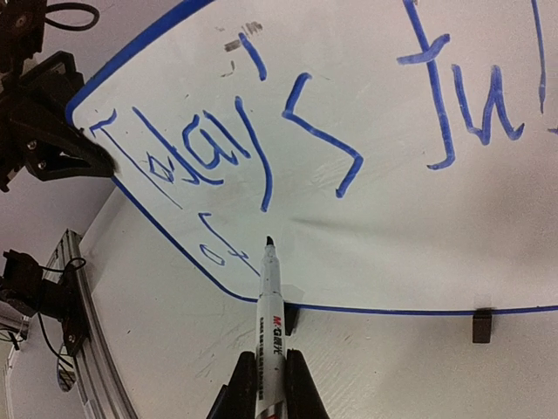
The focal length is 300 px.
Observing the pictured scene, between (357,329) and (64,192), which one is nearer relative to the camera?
(357,329)

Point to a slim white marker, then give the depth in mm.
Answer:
(270, 305), 109 mm

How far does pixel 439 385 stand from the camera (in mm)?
165

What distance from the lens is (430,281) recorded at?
154mm

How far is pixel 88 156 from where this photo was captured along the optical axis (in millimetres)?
157

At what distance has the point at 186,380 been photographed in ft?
0.909

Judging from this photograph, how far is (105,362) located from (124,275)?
138mm

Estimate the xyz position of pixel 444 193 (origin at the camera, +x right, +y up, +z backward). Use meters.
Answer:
(0.069, 0.007, -0.107)

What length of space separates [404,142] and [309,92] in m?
0.038

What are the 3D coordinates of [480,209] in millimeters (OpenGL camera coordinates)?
(87, 1, -106)

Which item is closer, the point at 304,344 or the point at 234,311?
the point at 304,344

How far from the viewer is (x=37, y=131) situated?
0.140m

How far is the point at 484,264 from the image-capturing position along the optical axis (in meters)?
0.127

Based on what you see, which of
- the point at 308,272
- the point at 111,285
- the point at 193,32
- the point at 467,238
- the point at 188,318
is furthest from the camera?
the point at 111,285

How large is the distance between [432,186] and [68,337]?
54.5cm

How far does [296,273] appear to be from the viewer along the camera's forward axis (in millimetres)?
195

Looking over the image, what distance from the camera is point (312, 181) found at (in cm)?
12.8

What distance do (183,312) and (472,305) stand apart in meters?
0.289
